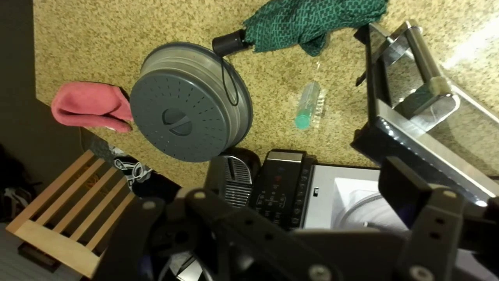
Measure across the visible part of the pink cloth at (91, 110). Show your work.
Real size ~ 10.9 cm
Endpoints: (90, 126), (95, 82)
Size in the image = sqrt((95 - 90)**2 + (126 - 82)**2) = 44 px
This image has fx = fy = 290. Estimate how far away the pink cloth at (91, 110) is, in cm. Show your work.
Depth = focal length * real size / size in the image = 290 * 10.9 / 44 = 71.8 cm
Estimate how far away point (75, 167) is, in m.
1.147
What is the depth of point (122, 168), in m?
1.134
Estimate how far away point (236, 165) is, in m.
0.627
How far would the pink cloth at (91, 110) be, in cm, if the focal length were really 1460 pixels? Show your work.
Depth = focal length * real size / size in the image = 1460 * 10.9 / 44 = 361.7 cm
